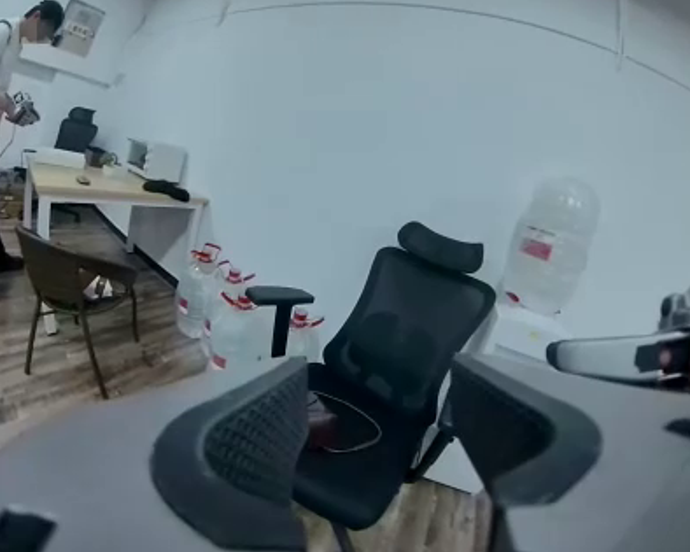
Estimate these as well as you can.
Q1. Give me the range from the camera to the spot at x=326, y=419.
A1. 63.3 cm

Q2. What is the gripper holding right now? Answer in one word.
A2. Nothing

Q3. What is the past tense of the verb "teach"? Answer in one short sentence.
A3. The past tense of "teach" is "taught".

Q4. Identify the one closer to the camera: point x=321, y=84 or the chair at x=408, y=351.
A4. The chair at x=408, y=351

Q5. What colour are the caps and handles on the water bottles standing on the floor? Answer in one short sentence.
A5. The caps and handles are red.

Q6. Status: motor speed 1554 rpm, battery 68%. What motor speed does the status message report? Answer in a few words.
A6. 1554 rpm

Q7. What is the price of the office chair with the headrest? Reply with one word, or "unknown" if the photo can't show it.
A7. Unknown

